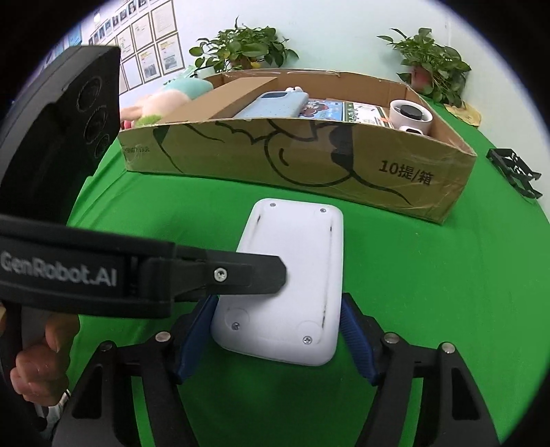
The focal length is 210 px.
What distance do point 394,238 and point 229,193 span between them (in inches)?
6.16

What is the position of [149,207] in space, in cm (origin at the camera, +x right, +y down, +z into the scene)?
(-14.3, -3.3, 20.5)

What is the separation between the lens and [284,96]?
0.255 m

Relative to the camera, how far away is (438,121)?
0.552 ft

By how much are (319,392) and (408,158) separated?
0.549 ft

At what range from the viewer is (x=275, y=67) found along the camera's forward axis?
895 mm

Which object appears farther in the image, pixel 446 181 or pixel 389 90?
pixel 389 90

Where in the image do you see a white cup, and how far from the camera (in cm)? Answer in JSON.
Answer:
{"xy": [411, 115], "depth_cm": 18.6}

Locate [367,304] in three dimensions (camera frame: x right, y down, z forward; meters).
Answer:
(0.060, 0.044, 0.124)

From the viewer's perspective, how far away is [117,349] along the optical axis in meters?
0.061

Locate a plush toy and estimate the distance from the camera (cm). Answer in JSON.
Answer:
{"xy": [165, 99], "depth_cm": 21.6}

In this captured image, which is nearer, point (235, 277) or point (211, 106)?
point (235, 277)

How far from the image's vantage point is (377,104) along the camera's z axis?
35.9 cm

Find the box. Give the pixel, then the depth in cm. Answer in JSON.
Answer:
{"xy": [309, 161], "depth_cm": 16.4}

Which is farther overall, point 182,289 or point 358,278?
point 358,278

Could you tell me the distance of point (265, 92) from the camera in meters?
0.293

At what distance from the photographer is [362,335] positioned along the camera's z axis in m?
0.077

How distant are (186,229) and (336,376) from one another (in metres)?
0.164

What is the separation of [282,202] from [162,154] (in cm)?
16.9

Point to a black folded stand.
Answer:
[514, 170]

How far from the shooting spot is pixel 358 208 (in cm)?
17.7
